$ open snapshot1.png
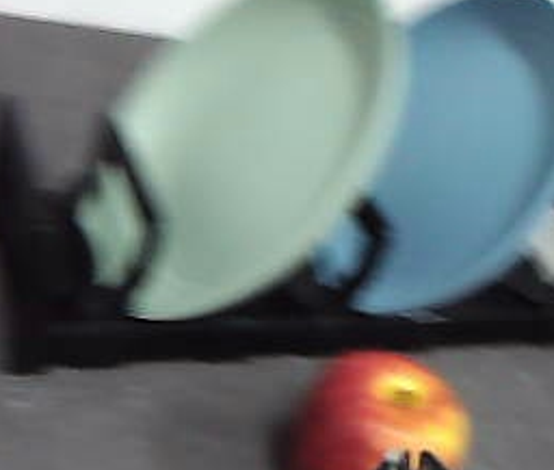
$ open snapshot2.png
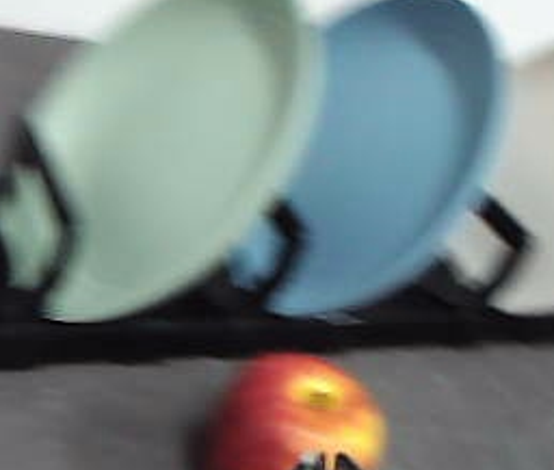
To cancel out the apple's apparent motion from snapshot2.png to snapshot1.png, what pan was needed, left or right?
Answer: right
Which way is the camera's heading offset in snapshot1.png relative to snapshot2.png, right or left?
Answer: left
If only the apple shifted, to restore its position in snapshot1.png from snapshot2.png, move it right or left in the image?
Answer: right
